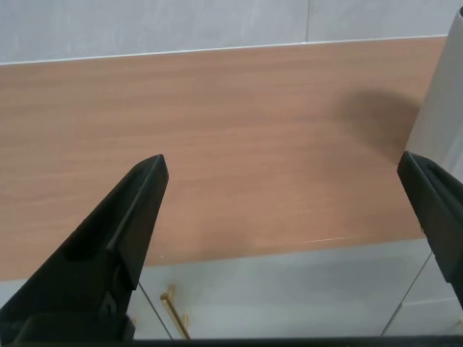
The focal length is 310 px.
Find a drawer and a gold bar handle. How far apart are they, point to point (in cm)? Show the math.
Drawer: at (327, 293), depth: about 46.0 cm
Gold bar handle: at (179, 319), depth: about 43.8 cm
Difference in the image plane: about 21.6 cm
Depth difference = 46.0 - 43.8 = 2.2 cm
Distance = sqrt(difference in the image plane^2 + depth difference^2) = sqrt(21.6^2 + 2.2^2) = 21.7 cm
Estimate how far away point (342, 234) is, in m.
0.352
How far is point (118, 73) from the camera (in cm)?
68.1
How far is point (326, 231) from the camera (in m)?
0.355
